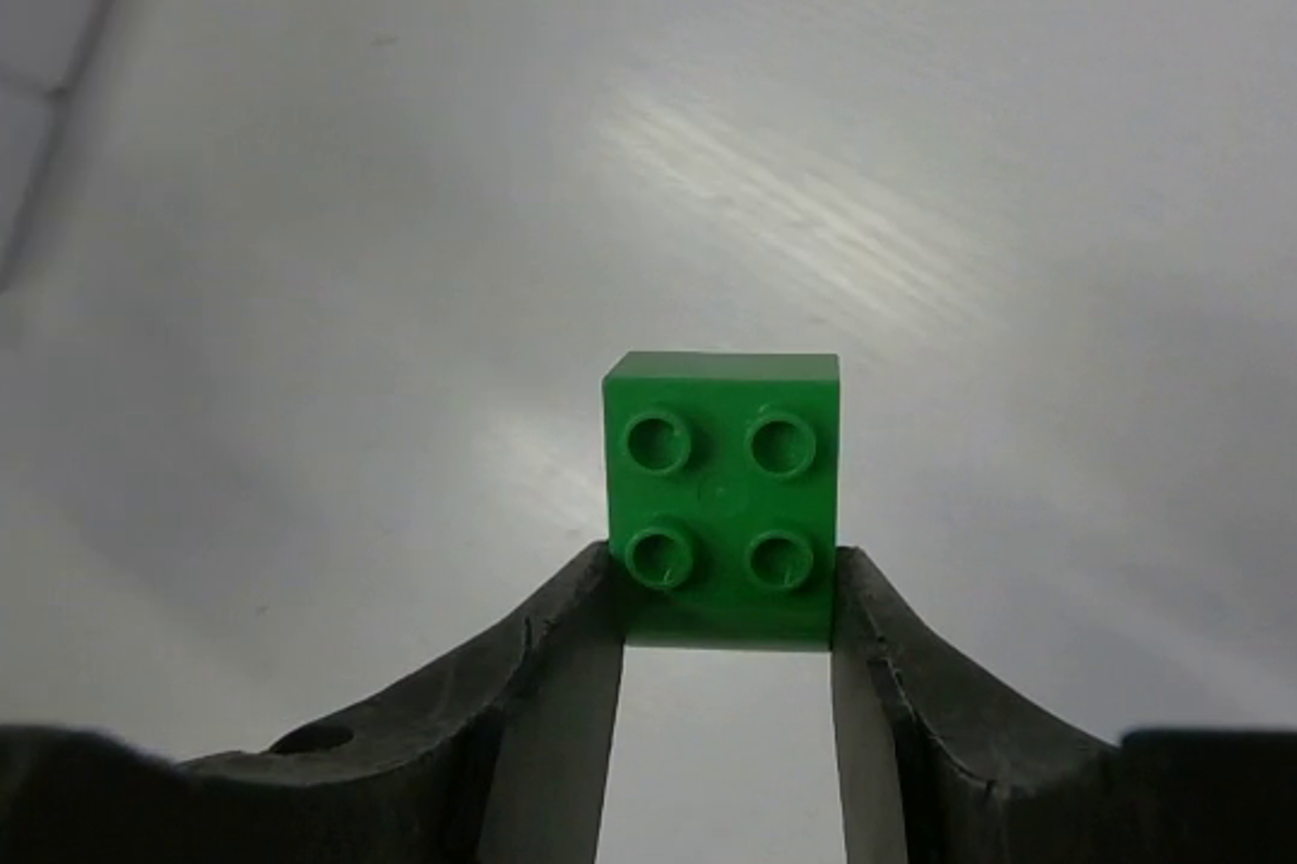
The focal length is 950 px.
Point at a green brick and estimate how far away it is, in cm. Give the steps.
Location: (723, 441)
Opposite edges: (716, 642), (723, 355)
Apparent size = √((723 − 716)² + (642 − 355)²) = 287 px
Real size ≈ 4.1 cm
Distance = focal length × real size / apparent size = 950 × 4.1 / 287 = 13.6 cm
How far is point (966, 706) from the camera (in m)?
0.08
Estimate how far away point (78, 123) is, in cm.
37.3
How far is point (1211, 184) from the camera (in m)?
0.26
